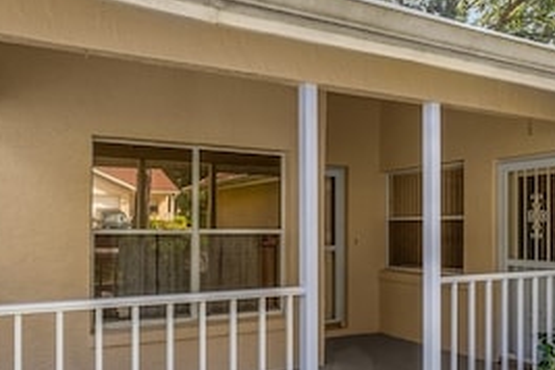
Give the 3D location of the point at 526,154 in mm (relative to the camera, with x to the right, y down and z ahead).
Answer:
(2628, -293, 6139)

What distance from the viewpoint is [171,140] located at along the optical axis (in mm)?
5249

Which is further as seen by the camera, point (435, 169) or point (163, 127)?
point (163, 127)

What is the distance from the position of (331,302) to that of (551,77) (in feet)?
13.1

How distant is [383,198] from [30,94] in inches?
184

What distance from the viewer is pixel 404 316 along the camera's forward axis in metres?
7.19

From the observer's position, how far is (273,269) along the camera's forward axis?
5.84 meters

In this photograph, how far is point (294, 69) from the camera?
140 inches

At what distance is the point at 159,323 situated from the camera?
500 centimetres

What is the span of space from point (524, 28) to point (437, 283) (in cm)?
1317

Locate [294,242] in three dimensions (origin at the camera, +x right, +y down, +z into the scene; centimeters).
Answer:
(15, 61, 577)

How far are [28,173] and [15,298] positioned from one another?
41.0 inches

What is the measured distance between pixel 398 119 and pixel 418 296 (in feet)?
7.45

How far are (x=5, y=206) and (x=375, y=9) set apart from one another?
3264 millimetres

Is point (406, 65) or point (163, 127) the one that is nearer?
point (406, 65)

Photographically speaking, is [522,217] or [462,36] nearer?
[462,36]

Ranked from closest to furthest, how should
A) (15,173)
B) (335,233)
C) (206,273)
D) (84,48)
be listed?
(84,48) → (15,173) → (206,273) → (335,233)

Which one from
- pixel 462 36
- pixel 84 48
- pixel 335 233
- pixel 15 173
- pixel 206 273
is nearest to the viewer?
pixel 84 48

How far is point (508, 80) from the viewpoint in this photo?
4.01 m

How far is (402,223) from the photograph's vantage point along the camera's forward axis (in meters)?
7.44

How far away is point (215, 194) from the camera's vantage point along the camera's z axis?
555 centimetres

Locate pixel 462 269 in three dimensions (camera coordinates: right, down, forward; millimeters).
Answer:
(2175, 1026, 6723)

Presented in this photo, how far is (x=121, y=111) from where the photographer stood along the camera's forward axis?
5.00 meters
